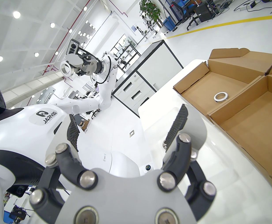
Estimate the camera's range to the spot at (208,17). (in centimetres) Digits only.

269.0

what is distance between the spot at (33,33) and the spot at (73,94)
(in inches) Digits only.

114.0

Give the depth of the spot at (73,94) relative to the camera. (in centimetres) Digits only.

536.0

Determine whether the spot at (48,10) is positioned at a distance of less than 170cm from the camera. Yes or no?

No.

